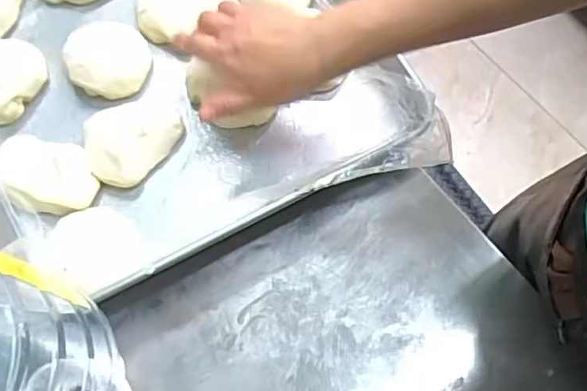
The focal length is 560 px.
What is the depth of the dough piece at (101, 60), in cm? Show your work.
Edges: (62, 59), (152, 59)
True size ≈ 8.9 cm
Size in pixels = 152 - 62 = 90 px
Distance from the camera = focal length * true size / size in pixels = 560 * 8.9 / 90 = 55.4 cm
